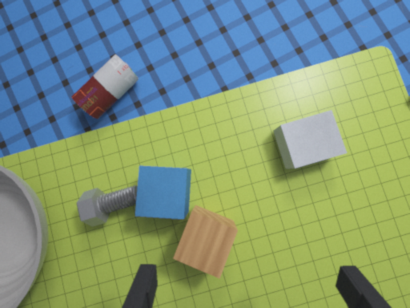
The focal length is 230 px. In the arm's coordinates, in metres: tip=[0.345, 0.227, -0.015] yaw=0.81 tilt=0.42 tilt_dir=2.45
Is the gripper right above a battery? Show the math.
Battery: pixel (105, 87)
Spot straight below the gripper: (232, 232)
Gap right in the picture ≈ -0.103 m
Gap up in the picture ≈ 0.116 m
Picture right, in the arm's axes = (cos(yaw), sin(yaw)) = (cos(0.81), sin(0.81)) = (0.689, 0.724)
Picture up, in the arm's axes = (-sin(yaw), cos(yaw)) = (-0.724, 0.689)
Move = gap right * picture right + gap up * picture up = -0.103 * (0.689, 0.724) + 0.116 * (-0.724, 0.689) = (-0.155, 0.005) m
Goal = tip + move = (0.345, 0.227) + (-0.155, 0.005) = (0.190, 0.232) m
Length of the move = sqrt((-0.155)^2 + 0.005^2) = 0.155 m
Lined up (within 0.02 m)? 0.155 >= 0.02, so no
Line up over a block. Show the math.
Block: pixel (163, 192)
Spot straight below the gripper: (232, 232)
Gap right in the picture ≈ -0.051 m
Gap up in the picture ≈ 0.036 m
Picture right, in the arm's axes = (cos(yaw), sin(yaw)) = (cos(0.81), sin(0.81)) = (0.689, 0.724)
Picture up, in the arm's axes = (-sin(yaw), cos(yaw)) = (-0.724, 0.689)
Move = gap right * picture right + gap up * picture up = -0.051 * (0.689, 0.724) + 0.036 * (-0.724, 0.689) = (-0.061, -0.012) m
Goal = tip + move = (0.345, 0.227) + (-0.061, -0.012) = (0.284, 0.215) m
Length of the move = sqrt((-0.061)^2 + (-0.012)^2) = 0.062 m
Lined up to begin with (within 0.02 m)? 0.062 >= 0.02, so no
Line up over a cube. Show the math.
Cube: pixel (207, 241)
Spot straight below the gripper: (232, 232)
Gap right in the picture ≈ -0.020 m
Gap up in the picture ≈ 0.002 m
Picture right, in the arm's axes = (cos(yaw), sin(yaw)) = (cos(0.81), sin(0.81)) = (0.689, 0.724)
Picture up, in the arm's axes = (-sin(yaw), cos(yaw)) = (-0.724, 0.689)
Move = gap right * picture right + gap up * picture up = -0.020 * (0.689, 0.724) + 0.002 * (-0.724, 0.689) = (-0.015, -0.013) m
Goal = tip + move = (0.345, 0.227) + (-0.015, -0.013) = (0.330, 0.214) m
Length of the move = sqrt((-0.015)^2 + (-0.013)^2) = 0.01985 m
Lined up to begin with (within 0.02 m)? 0.01985 < 0.02, so yes
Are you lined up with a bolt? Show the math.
Bolt: pixel (104, 204)
Spot straight below the gripper: (232, 232)
Gap right in the picture ≈ -0.101 m
Gap up in the picture ≈ 0.024 m
Picture right, in the arm's axes = (cos(yaw), sin(yaw)) = (cos(0.81), sin(0.81)) = (0.689, 0.724)
Picture up, in the arm's axes = (-sin(yaw), cos(yaw)) = (-0.724, 0.689)
Move = gap right * picture right + gap up * picture up = -0.101 * (0.689, 0.724) + 0.024 * (-0.724, 0.689) = (-0.087, -0.057) m
Goal = tip + move = (0.345, 0.227) + (-0.087, -0.057) = (0.258, 0.170) m
Length of the move = sqrt((-0.087)^2 + (-0.057)^2) = 0.104 m
Lined up (within 0.02 m)? 0.104 >= 0.02, so no
